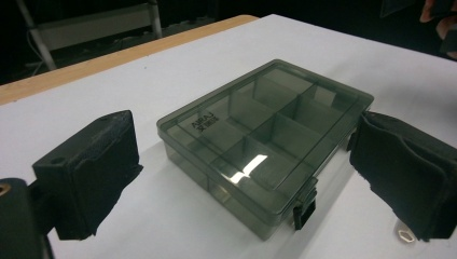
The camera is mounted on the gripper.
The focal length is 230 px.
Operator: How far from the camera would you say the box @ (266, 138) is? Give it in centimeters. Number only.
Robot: 24.9
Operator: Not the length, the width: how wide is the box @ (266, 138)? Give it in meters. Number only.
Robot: 0.138
